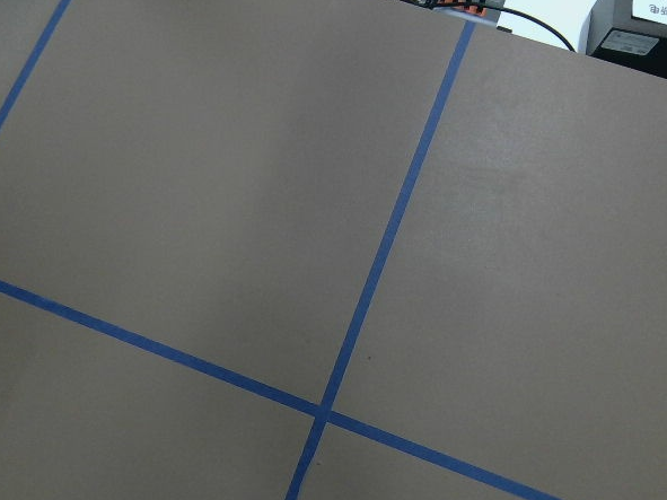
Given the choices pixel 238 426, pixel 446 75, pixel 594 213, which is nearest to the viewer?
pixel 238 426

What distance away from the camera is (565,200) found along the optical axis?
0.47 meters

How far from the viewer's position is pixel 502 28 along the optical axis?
601 mm

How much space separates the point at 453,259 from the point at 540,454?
0.18m

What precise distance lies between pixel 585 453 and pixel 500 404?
3.01 inches

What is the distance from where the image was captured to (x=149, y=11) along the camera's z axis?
536mm

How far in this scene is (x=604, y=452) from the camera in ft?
1.39

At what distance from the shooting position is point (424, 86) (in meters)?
0.51

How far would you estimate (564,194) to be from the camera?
18.73 inches

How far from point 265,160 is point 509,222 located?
9.15 inches

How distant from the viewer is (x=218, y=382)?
0.45 meters

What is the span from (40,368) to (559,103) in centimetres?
53.3

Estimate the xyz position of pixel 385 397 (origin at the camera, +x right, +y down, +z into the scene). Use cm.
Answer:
(4.4, 12.5, 43.9)

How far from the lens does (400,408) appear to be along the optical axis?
0.44 m

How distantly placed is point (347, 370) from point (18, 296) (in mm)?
305

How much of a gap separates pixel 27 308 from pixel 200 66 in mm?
281

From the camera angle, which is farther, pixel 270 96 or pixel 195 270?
pixel 270 96

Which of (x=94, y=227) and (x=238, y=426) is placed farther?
(x=94, y=227)

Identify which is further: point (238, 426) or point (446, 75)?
point (446, 75)

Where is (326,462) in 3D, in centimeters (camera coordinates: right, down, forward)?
(-0.6, 17.6, 42.9)

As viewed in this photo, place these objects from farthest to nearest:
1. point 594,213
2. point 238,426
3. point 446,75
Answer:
point 446,75 > point 594,213 > point 238,426

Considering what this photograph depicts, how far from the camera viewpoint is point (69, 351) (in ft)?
1.50

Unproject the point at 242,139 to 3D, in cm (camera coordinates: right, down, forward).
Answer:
(-8.7, -10.6, 49.9)
